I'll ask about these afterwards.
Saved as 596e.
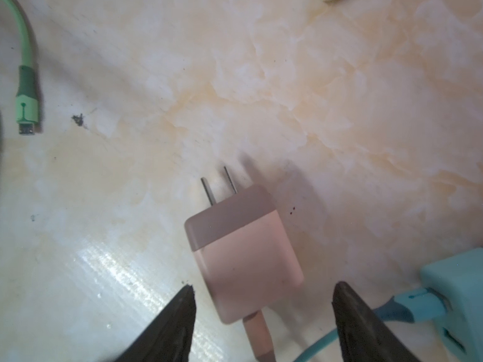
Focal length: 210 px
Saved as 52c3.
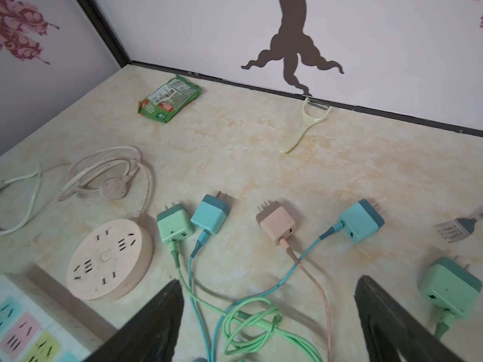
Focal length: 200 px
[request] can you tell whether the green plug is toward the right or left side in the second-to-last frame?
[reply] left
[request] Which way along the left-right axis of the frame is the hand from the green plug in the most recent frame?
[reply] left
